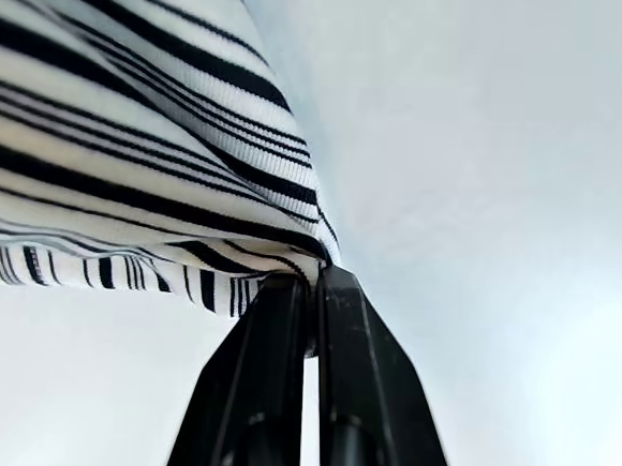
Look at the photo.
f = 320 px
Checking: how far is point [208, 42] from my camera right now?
3.1 in

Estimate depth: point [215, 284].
3.7 in

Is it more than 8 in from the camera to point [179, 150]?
No

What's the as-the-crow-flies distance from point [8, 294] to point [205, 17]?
4.0 in

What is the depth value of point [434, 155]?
3.8 in

